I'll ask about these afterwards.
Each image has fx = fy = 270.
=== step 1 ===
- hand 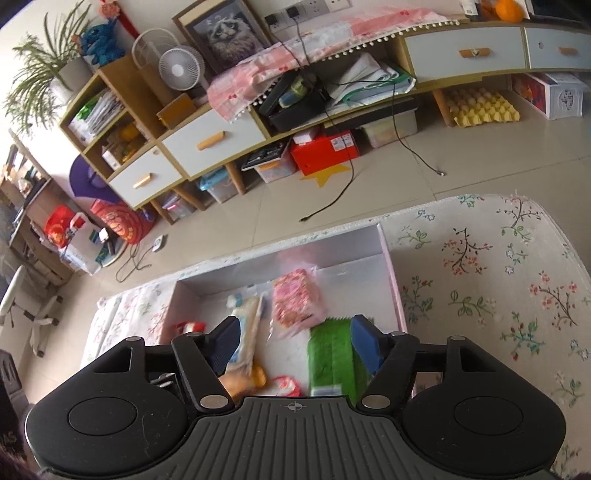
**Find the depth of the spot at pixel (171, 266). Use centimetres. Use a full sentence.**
The distance from the camera to the spot at pixel (171, 266) is 106.3 centimetres.

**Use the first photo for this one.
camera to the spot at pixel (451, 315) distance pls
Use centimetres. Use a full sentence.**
In camera coordinates, the spot at pixel (451, 315) has a depth of 20.5 centimetres.

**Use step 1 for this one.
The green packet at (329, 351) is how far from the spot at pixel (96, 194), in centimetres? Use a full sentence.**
From the spot at pixel (96, 194) to the green packet at (329, 351) it is 140.9 centimetres.

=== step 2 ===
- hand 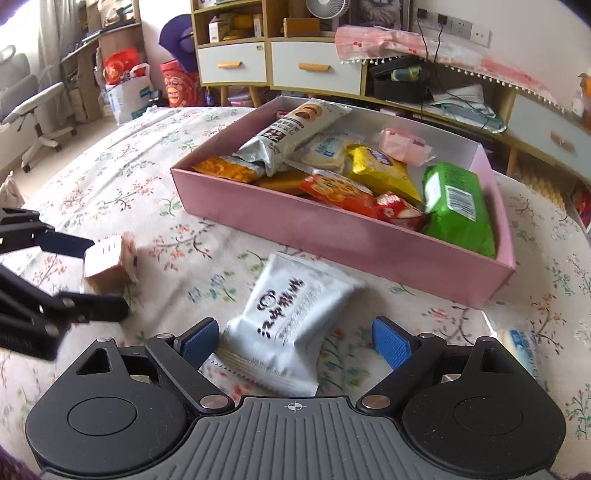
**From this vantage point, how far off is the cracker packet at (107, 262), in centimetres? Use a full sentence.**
The image puts the cracker packet at (107, 262) at a depth of 15.6 centimetres.

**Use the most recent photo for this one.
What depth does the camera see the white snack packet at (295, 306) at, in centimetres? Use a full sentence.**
In camera coordinates, the white snack packet at (295, 306) has a depth of 13.1 centimetres.

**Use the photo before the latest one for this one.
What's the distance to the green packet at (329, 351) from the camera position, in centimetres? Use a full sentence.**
Seen from the camera, the green packet at (329, 351) lies at a depth of 19.1 centimetres.

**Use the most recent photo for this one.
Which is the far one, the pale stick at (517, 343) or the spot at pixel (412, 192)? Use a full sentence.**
Given the pale stick at (517, 343) and the spot at pixel (412, 192), the farther one from the lens is the spot at pixel (412, 192).

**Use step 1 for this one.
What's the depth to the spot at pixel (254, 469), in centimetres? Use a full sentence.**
The image puts the spot at pixel (254, 469) at a depth of 3.7 centimetres.

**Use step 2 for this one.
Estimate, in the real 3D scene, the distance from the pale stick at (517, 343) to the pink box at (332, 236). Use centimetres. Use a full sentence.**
The actual distance between the pale stick at (517, 343) and the pink box at (332, 236) is close to 13.8 centimetres.

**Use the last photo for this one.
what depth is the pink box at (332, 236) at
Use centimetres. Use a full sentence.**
From the lens, the pink box at (332, 236) is about 17.2 centimetres away.

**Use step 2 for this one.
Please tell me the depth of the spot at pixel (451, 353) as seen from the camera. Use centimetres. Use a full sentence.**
From where the picture was taken, the spot at pixel (451, 353) is about 7.8 centimetres away.

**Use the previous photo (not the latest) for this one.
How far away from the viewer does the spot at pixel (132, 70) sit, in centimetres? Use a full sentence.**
The scene depth at the spot at pixel (132, 70) is 75.9 centimetres.

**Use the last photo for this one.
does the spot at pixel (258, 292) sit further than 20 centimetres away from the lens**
no

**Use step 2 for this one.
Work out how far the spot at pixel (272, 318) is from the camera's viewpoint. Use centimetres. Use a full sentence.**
From the lens, the spot at pixel (272, 318) is about 12.7 centimetres away.

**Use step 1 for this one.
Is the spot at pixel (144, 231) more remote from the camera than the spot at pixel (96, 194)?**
yes

